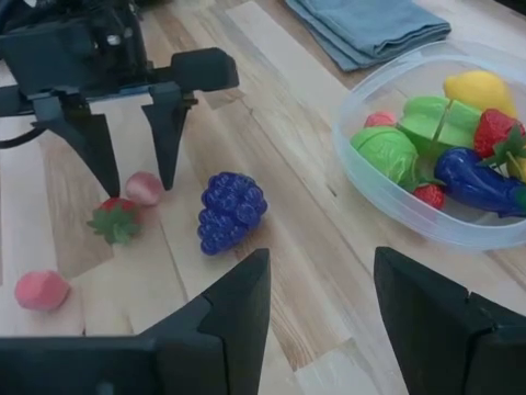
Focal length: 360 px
[request] Is the gap between the fingertips and the grapes at (x=231, y=211) smaller than 0.07m? True or false?
[reply] false
